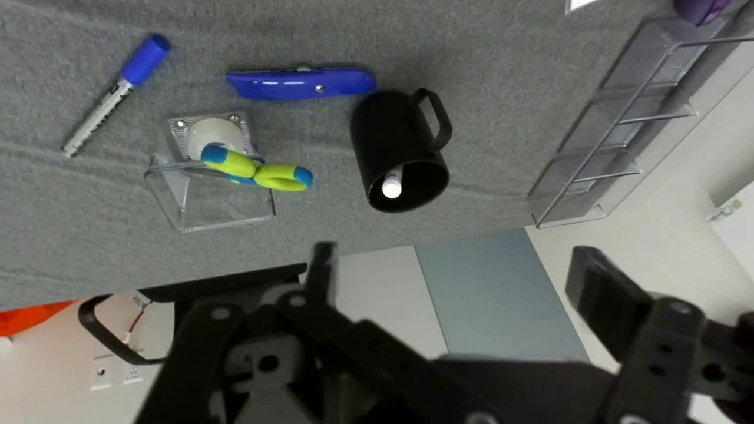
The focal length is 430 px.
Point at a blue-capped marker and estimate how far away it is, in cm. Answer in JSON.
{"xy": [115, 95], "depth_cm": 37.2}
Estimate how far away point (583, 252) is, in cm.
15.3
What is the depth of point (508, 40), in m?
0.436
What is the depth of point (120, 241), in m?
0.572
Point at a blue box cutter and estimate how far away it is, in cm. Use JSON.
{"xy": [300, 83], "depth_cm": 40.6}
